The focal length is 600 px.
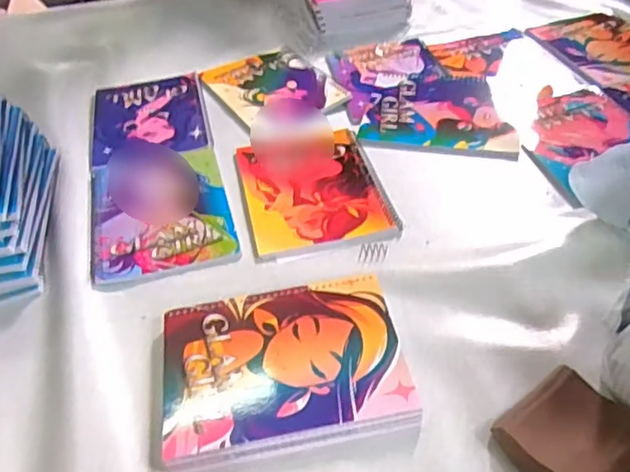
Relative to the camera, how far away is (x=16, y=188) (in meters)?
0.59

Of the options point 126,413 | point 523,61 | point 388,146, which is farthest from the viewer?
point 523,61

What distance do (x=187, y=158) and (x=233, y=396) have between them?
1.192ft

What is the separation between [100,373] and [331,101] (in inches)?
18.76

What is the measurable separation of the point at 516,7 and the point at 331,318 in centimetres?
75.0

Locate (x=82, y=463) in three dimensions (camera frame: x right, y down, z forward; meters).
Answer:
(-0.177, 0.173, 0.454)

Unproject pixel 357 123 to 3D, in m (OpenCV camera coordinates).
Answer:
(0.056, -0.147, 0.778)

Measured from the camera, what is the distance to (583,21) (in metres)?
0.96

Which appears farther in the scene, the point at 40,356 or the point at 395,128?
the point at 395,128

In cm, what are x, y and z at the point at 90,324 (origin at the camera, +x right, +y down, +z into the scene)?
(-20.9, 8.3, 55.5)

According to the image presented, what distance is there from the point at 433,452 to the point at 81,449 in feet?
0.89

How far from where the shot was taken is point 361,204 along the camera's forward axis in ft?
2.15

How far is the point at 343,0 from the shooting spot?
96.3cm

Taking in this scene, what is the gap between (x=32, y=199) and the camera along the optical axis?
2.060 ft

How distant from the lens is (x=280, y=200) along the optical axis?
0.67 metres

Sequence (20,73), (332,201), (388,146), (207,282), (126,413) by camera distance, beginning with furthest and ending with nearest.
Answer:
(20,73) > (388,146) > (332,201) > (207,282) > (126,413)

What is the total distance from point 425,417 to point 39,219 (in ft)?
1.46

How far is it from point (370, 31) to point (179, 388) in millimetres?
687

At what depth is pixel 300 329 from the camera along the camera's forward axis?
0.52 metres

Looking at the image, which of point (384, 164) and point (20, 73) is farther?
point (20, 73)

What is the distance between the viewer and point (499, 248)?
1.958 ft

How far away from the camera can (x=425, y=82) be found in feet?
2.69

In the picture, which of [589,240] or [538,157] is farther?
[538,157]
